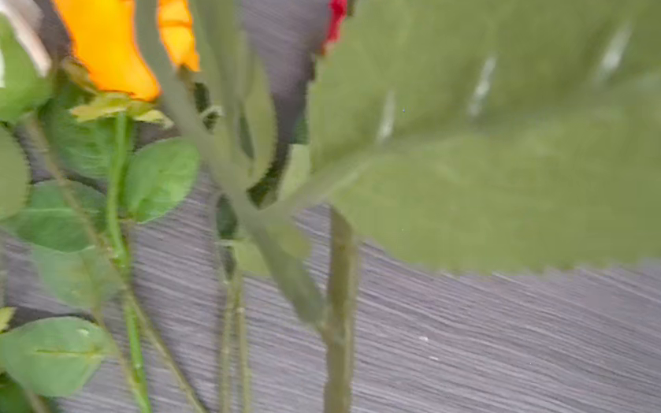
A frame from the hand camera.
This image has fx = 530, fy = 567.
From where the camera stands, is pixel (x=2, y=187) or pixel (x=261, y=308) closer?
Pixel (x=2, y=187).
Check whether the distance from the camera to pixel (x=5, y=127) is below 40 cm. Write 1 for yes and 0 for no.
1
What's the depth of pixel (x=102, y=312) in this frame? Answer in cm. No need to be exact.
26 cm.
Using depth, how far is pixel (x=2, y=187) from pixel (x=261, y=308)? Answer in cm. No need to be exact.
14 cm.
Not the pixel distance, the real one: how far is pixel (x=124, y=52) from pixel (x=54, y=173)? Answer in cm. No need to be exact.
7 cm.
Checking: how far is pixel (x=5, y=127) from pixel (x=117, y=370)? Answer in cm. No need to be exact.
12 cm.
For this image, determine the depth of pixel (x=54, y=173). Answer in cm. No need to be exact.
25 cm.
